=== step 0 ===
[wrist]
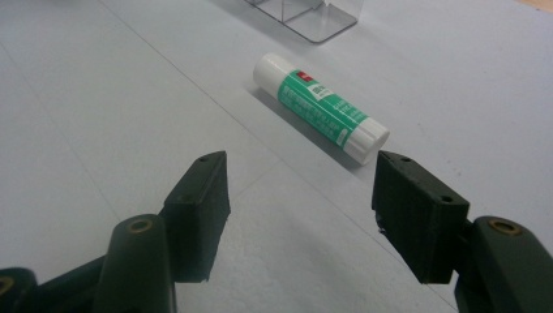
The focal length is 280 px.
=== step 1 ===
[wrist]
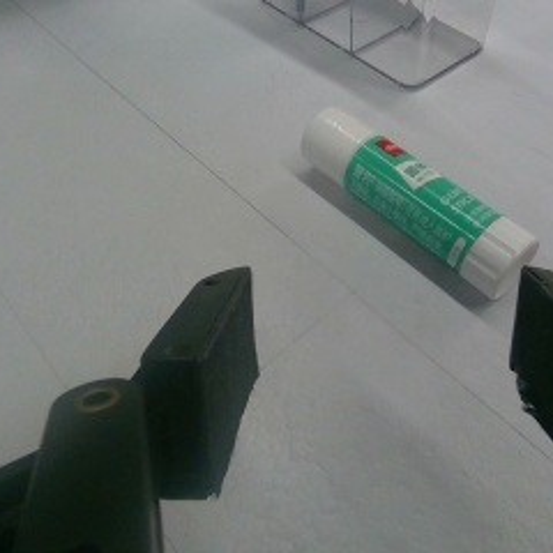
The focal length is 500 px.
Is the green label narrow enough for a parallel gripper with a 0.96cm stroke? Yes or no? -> No
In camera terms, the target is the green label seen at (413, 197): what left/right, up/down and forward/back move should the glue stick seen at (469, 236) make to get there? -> Left: 1.7cm, up: 1.4cm and forward: 1.0cm
